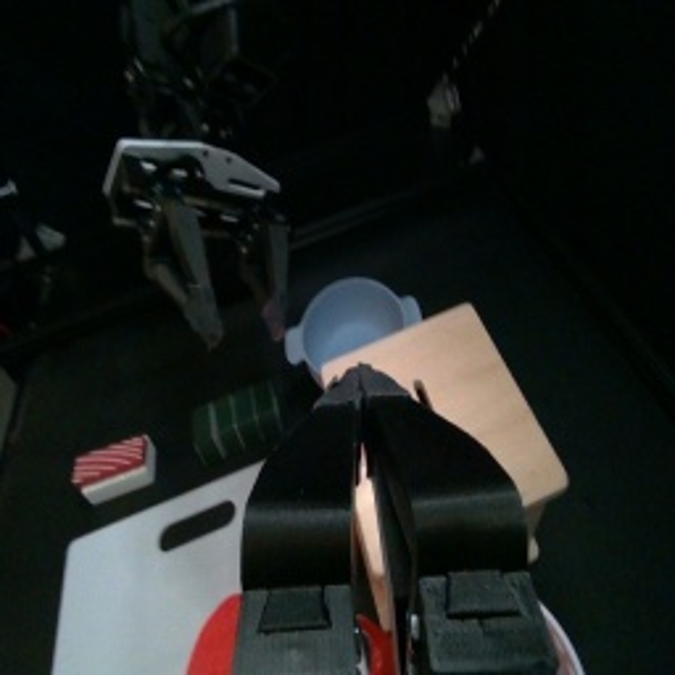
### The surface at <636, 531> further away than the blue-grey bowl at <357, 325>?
No.

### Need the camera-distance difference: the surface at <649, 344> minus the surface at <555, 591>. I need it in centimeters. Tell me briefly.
Close to 9.5 cm.

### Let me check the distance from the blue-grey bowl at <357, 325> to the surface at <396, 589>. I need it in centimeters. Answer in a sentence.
It comes to 42.1 cm.

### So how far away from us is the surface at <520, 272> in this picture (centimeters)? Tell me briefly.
About 53.6 cm from the camera.

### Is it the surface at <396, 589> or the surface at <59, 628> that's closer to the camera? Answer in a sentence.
Pretty sure it's the surface at <396, 589>.

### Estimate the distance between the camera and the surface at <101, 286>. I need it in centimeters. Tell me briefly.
66.6 cm, roughly.

